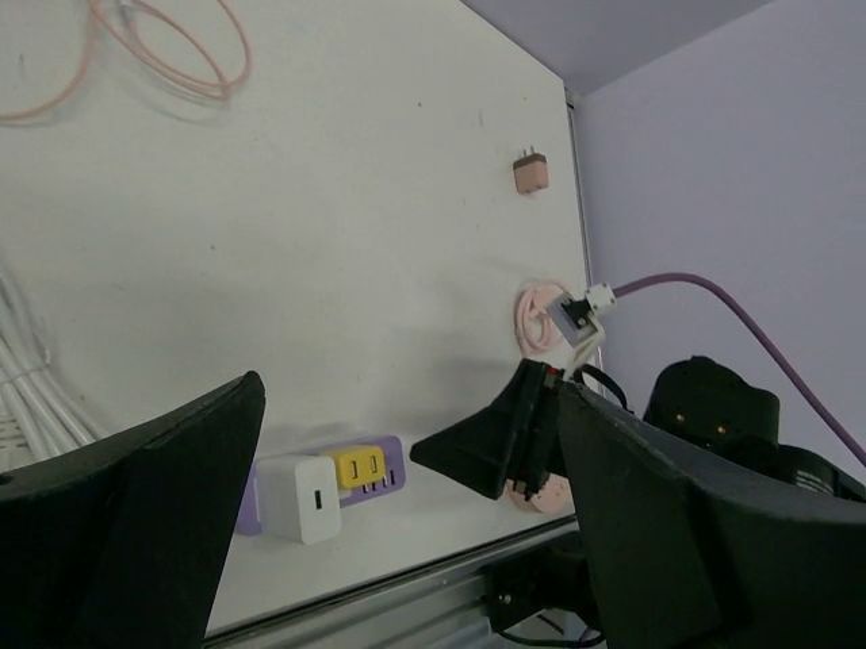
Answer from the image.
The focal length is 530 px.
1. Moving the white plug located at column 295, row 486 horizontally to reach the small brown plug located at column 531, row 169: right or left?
right
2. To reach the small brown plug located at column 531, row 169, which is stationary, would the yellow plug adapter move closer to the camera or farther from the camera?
farther
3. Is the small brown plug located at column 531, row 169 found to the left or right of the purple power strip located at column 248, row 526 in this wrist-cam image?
right
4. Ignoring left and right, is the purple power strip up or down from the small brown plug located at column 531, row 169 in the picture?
down
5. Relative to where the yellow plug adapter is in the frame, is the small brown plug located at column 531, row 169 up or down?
up
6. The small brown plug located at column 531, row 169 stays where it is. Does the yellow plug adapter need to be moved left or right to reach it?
right
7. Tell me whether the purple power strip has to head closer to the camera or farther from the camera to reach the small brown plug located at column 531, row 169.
farther
